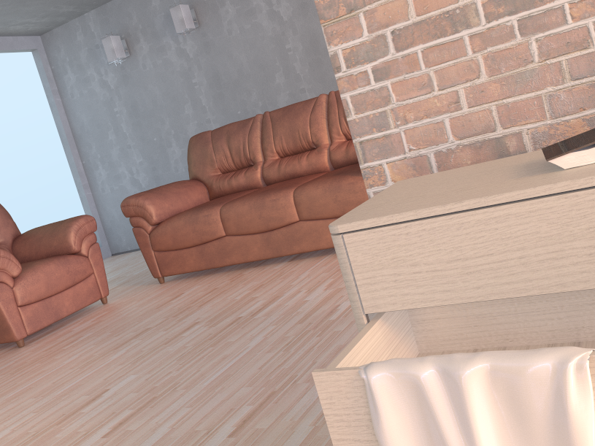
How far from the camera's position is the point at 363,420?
91 cm

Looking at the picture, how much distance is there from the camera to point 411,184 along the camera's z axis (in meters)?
1.32

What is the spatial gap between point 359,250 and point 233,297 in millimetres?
2523

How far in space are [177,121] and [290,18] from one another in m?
1.57

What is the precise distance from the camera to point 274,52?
18.4 feet

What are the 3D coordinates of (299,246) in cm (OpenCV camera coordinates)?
(1, 14, 394)

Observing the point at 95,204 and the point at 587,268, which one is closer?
the point at 587,268

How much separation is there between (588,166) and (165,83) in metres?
5.67

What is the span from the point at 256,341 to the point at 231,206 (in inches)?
62.2

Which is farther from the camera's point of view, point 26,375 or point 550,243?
point 26,375

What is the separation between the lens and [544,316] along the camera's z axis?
1.11 meters

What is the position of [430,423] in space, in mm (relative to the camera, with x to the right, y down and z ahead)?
(171, 259, 843)

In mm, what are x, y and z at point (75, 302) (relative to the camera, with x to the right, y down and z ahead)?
(-1430, 512, 4177)

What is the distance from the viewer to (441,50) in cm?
138

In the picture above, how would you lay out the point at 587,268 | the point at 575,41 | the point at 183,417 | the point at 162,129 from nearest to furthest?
the point at 587,268, the point at 575,41, the point at 183,417, the point at 162,129

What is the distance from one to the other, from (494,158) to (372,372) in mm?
699

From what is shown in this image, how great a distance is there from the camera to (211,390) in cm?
225

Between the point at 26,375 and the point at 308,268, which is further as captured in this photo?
the point at 308,268

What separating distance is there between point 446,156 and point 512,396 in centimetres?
74

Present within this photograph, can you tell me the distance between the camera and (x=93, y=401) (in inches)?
98.1

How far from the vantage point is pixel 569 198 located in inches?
35.6

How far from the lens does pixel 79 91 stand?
6.76 metres

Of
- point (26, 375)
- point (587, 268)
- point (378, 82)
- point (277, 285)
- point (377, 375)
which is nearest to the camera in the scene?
point (377, 375)
